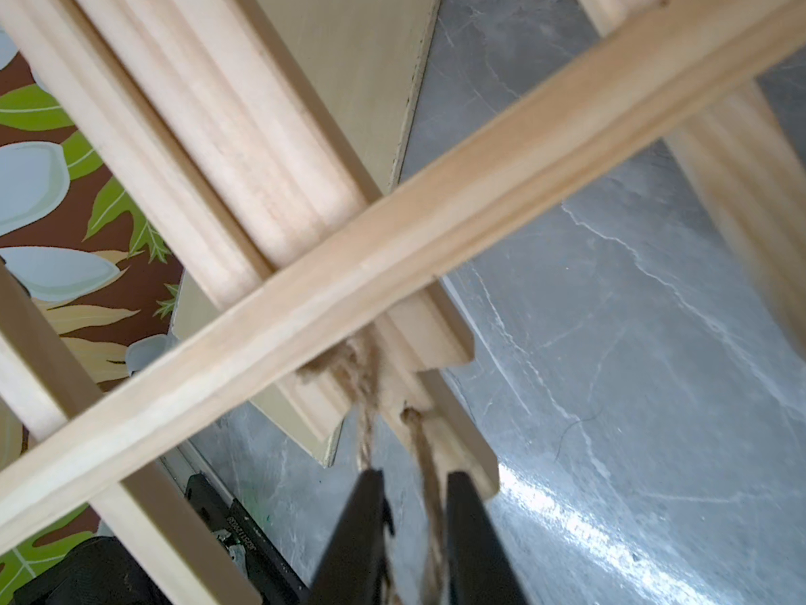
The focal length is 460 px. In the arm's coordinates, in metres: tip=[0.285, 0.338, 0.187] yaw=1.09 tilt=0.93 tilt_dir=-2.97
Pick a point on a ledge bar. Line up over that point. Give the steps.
Ledge bar: at (468, 197)
Going straight down, the gripper lands at: (491, 468)
Offset right in the image ~ 0.030 m (measured in the arm's xy plane; from this camera angle, the point appears left of the landing spot)
Offset up in the image ~ 0.050 m
Image right, in the arm's axes = (cos(yaw), sin(yaw)) = (cos(1.09), sin(1.09)) = (0.462, 0.887)
Image up, in the arm's axes = (-sin(yaw), cos(yaw)) = (-0.887, 0.462)
Move = offset right * image right + offset up * image up = 0.030 * (0.462, 0.887) + 0.050 * (-0.887, 0.462) = (-0.030, 0.050) m
New position = tip + move = (0.285, 0.338) + (-0.030, 0.050) = (0.255, 0.388) m
Length of the move = sqrt((-0.030)**2 + 0.050**2) = 0.058 m
Lined up before the move (within 0.02 m)? 0.058 >= 0.02, so no
